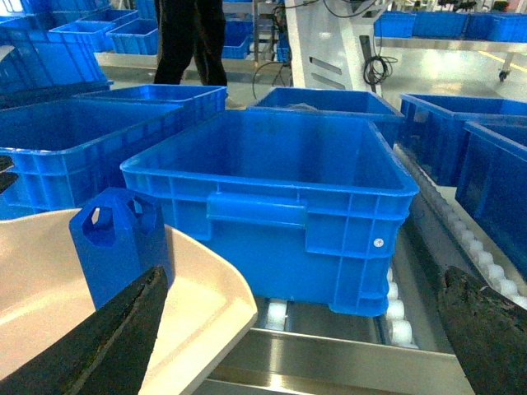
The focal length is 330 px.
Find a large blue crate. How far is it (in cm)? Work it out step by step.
Location: (299, 197)
Edge pixels: (121, 167), (399, 225)
Size in the image = √((399 − 121)² + (225 − 167)²) = 284 px
Physical size ≈ 30.3 cm
Depth = focal length × physical size ÷ size in the image = 330 × 30.3 ÷ 284 = 35.2 cm
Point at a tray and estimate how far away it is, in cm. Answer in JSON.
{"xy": [209, 313], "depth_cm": 24.7}
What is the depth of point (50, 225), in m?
0.260
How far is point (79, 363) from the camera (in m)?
0.063
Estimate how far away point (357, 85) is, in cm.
119.9
